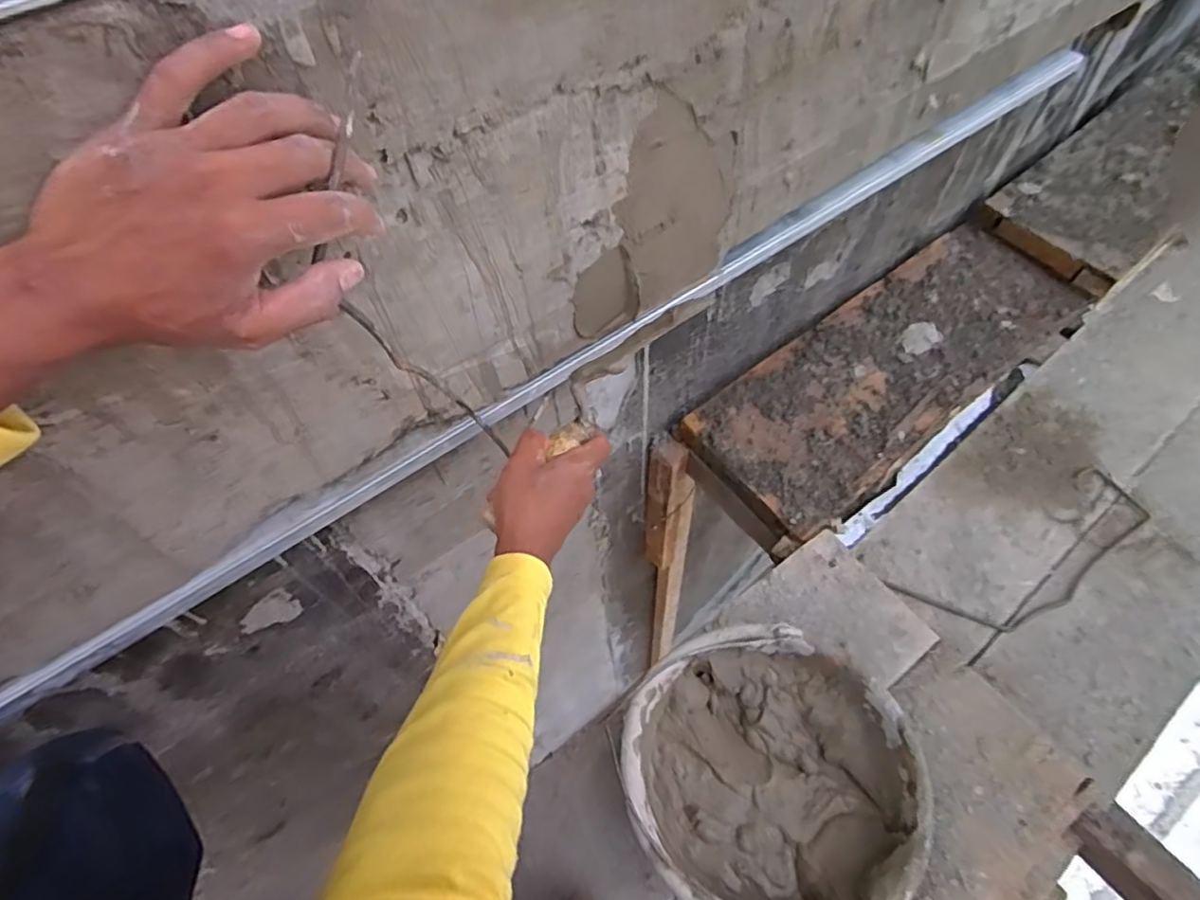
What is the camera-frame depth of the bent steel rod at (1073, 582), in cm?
85.0
